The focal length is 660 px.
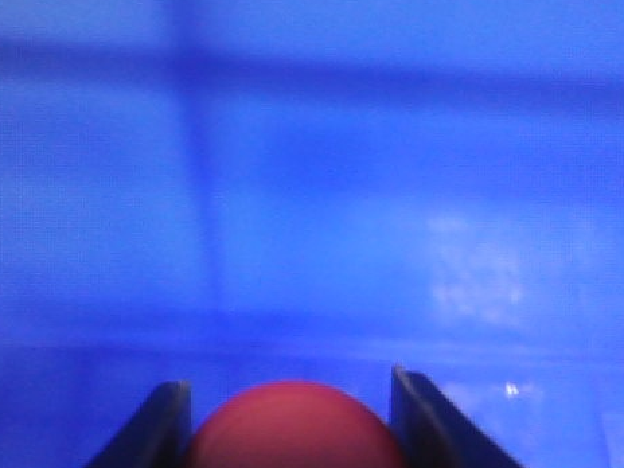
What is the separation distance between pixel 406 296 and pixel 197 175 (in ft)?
0.244

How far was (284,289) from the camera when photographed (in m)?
0.172

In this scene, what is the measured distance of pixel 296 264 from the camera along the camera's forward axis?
6.22 inches

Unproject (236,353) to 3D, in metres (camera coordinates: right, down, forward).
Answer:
(-0.024, 0.037, 0.203)

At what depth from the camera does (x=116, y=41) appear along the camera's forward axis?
0.300 feet

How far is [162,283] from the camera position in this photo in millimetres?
170

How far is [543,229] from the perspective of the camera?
0.455 feet

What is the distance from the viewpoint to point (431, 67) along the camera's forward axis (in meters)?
0.096

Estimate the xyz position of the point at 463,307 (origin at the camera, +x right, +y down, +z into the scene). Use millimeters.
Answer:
(40, 20, 179)

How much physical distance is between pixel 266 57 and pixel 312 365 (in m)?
0.127

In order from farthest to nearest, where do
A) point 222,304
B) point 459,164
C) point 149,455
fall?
point 222,304
point 459,164
point 149,455

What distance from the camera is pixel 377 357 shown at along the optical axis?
0.675 feet

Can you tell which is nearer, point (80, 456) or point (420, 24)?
point (420, 24)

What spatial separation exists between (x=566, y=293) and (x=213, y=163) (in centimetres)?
9.9

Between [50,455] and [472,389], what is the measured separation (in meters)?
0.126

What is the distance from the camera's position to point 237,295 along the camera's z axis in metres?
0.176

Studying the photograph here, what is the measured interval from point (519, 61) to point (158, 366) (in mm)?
143

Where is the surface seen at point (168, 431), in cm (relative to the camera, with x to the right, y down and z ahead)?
(-2.0, 2.8, 9.3)

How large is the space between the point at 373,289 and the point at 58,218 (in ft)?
0.256

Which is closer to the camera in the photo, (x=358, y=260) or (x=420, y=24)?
(x=420, y=24)

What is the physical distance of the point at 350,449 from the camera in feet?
0.333

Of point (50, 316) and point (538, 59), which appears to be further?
point (50, 316)

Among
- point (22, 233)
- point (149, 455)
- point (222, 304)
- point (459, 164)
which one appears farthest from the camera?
point (222, 304)
